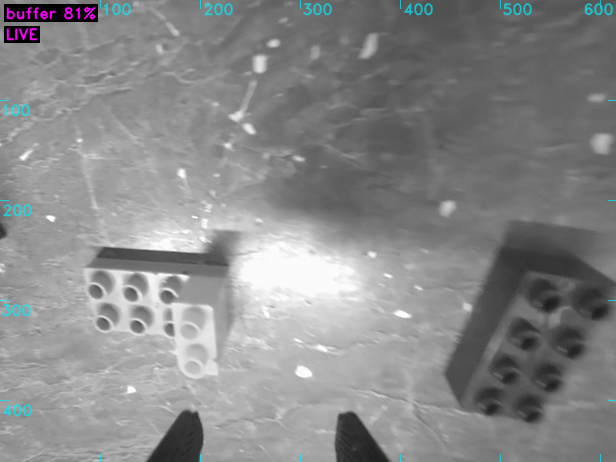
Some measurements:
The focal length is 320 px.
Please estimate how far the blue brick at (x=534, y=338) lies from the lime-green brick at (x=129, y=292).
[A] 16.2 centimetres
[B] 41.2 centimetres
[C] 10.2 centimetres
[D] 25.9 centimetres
A

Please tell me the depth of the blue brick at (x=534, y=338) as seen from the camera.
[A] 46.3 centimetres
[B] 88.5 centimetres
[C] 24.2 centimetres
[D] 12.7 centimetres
D

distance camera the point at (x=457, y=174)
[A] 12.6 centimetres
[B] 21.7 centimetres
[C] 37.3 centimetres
A

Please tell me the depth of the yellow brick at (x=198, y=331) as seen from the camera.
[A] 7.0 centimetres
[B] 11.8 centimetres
B

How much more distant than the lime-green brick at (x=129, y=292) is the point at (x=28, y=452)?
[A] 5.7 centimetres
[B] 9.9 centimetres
A

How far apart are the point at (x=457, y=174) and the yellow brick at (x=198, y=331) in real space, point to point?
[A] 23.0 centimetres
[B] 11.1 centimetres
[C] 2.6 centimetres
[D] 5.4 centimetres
B

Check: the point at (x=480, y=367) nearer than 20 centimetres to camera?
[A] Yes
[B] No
A

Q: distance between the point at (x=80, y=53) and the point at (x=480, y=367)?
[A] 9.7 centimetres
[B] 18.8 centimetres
B

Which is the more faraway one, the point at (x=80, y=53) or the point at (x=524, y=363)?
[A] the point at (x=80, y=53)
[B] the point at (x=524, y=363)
B

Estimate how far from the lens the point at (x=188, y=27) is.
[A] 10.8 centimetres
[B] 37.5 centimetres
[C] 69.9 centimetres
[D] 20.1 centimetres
A

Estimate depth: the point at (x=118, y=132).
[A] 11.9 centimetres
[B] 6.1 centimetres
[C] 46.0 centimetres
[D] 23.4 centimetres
A

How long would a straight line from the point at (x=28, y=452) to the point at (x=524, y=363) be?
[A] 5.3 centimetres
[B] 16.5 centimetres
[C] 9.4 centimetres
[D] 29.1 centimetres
D

